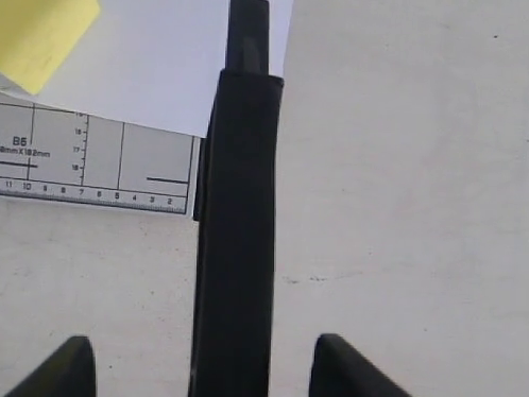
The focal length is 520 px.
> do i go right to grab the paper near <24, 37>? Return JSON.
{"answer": false}
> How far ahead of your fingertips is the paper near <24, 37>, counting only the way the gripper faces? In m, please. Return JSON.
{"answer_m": 0.154}
